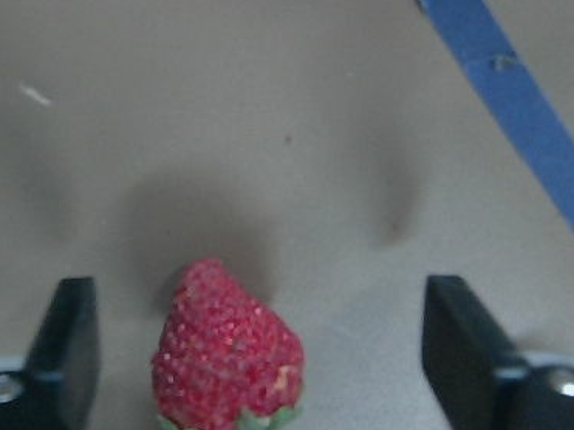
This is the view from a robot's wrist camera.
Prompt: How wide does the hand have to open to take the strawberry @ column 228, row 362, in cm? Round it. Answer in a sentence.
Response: The strawberry @ column 228, row 362 is roughly 3 cm across.

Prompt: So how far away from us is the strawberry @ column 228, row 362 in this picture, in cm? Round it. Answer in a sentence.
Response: Relative to the camera, the strawberry @ column 228, row 362 sits at a depth of 14 cm.

